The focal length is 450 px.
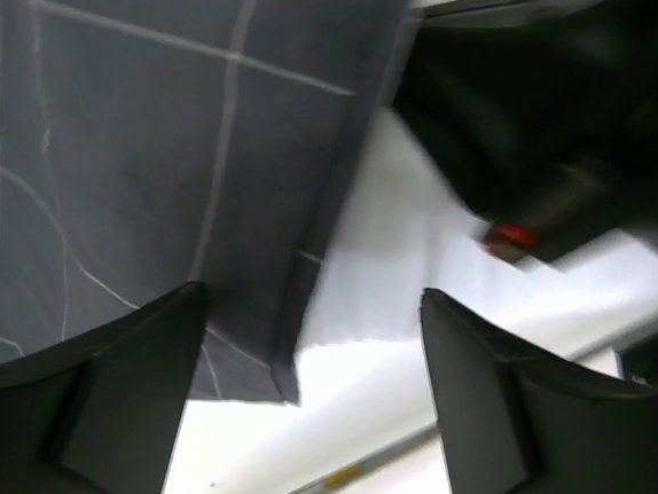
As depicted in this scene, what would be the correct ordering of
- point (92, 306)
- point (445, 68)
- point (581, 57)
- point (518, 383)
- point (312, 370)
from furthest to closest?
point (312, 370)
point (92, 306)
point (445, 68)
point (581, 57)
point (518, 383)

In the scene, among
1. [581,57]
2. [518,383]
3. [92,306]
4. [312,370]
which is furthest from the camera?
[312,370]

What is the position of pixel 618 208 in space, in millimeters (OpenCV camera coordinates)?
(68, -9, 104)

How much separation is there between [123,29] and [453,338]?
0.491ft

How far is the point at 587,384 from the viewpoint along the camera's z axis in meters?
0.071

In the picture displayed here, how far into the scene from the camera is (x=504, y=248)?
146mm

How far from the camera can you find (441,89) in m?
0.149

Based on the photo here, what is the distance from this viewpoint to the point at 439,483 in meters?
0.434

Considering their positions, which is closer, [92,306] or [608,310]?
[92,306]

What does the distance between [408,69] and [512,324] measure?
0.321 meters

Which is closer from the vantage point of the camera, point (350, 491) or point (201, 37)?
point (201, 37)

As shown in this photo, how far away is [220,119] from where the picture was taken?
16.8 centimetres

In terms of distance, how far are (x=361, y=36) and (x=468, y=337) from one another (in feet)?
0.357

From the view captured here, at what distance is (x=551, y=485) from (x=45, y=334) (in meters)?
0.225

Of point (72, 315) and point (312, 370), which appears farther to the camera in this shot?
point (312, 370)

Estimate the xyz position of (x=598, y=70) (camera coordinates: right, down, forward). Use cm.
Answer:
(6.1, -4.0, 10.0)

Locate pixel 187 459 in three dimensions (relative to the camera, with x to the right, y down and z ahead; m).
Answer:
(-0.118, 0.177, 0.373)

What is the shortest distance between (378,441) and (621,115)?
1.230 feet

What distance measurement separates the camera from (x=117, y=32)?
0.157m

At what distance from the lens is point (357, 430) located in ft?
1.321

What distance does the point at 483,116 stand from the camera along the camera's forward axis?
14.2cm

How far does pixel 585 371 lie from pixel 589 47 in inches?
2.79

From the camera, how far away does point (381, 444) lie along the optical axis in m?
0.413
